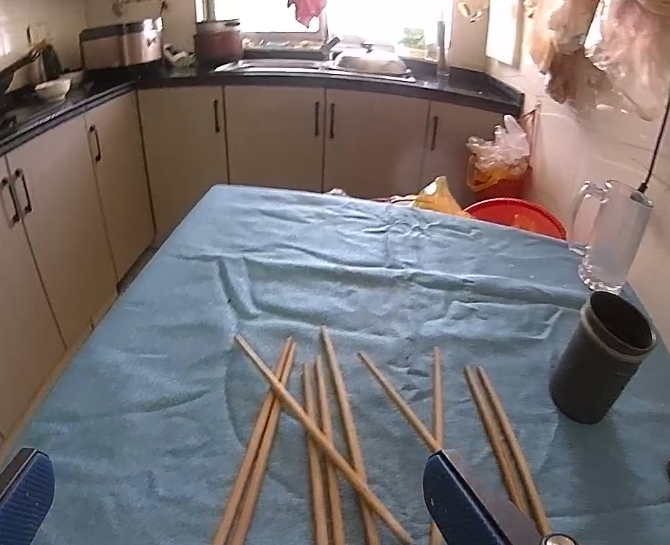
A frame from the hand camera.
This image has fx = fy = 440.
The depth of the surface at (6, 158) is 33.1 inches.
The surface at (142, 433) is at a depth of 11.7 inches.
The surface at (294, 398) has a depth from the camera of 13.8 inches.
